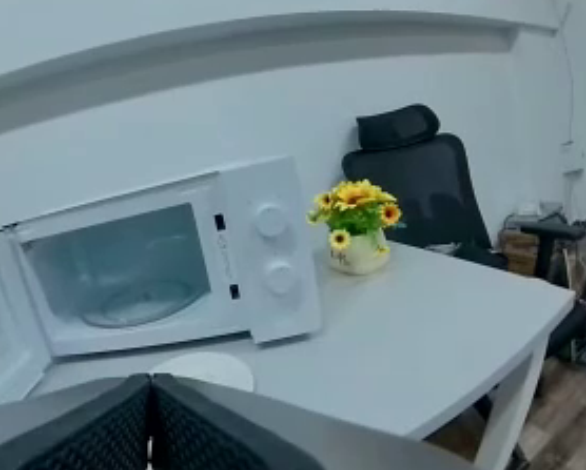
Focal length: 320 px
### Does the camera see the plate at (211, 371) from a shorter distance than the point at (439, 169)? (yes/no)
yes

### Estimate the distance between the camera and the point at (447, 140). (Unit: millimeters)
1361 millimetres

### Estimate the real-world distance between the point at (209, 325) and the plate at (211, 371). (Unit: millimeters)
79 millimetres

### Tell me the distance from the viewpoint to the point at (298, 17). (Unit: millimeters)
1124 millimetres

### Range to the point at (148, 11) in millimeters?
833 millimetres

### Depth to the point at (209, 325), please. (Unit: millimeters)
458 millimetres

### Check which of the point at (315, 346) and the point at (171, 439) is farther from the camera.
the point at (315, 346)

### How far do you reckon the point at (439, 169) is from the point at (148, 11) in millimeters?
1234 millimetres

